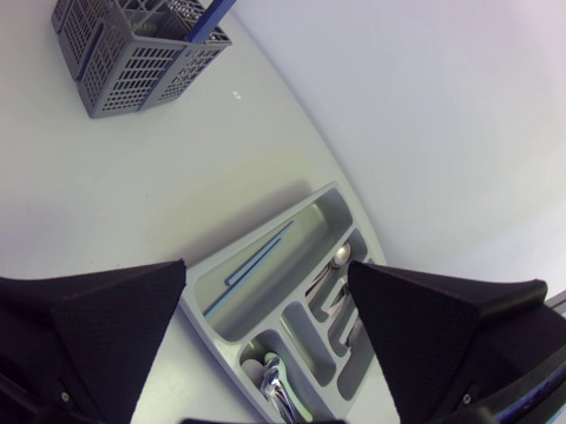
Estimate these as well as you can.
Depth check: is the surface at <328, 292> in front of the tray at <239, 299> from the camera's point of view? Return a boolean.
false

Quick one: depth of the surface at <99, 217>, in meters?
Somewhere near 0.203m.

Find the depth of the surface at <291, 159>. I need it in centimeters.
51.5cm or so.

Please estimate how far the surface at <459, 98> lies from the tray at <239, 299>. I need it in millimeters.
655mm or so.

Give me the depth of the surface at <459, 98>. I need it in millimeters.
It's roughly 515mm from the lens.

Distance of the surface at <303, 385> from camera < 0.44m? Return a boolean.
true

